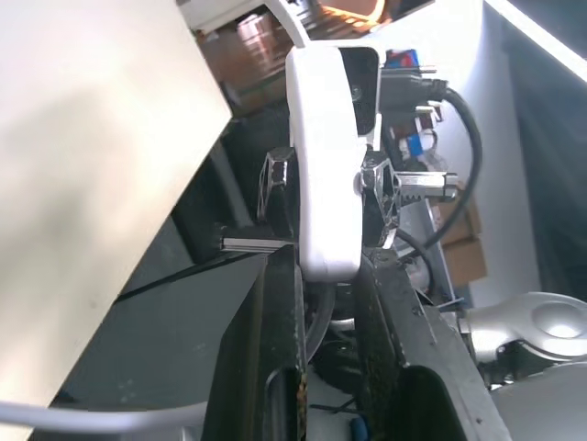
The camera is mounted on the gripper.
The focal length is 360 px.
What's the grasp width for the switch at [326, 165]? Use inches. ~0.6 in
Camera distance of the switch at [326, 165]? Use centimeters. ~8.4 cm
